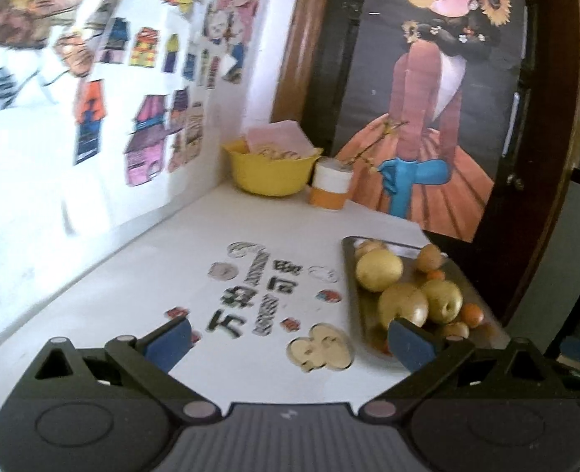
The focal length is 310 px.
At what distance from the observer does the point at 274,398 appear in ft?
0.671

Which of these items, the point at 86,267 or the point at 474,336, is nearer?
the point at 86,267

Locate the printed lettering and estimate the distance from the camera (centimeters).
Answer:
[264,301], 31.8 centimeters

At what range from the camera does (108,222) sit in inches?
11.23

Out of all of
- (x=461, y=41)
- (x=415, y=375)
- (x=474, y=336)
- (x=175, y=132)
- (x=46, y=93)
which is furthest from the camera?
(x=461, y=41)

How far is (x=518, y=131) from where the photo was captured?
0.834 metres

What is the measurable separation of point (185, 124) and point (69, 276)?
27.3 centimetres

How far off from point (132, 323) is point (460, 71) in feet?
3.601

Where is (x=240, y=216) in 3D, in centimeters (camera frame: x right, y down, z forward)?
(-8.7, -3.4, 53.3)

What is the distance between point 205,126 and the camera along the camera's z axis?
513 mm

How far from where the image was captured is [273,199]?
0.659 m

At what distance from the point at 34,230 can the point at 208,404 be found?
0.805ft

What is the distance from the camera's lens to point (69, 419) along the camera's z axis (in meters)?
0.042

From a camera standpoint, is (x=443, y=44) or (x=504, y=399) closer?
(x=504, y=399)

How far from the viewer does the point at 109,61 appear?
0.223 metres

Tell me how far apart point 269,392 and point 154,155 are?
1.006ft

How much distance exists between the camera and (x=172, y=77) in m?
0.332

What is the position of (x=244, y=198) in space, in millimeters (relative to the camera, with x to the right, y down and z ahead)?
(-94, -77, 626)
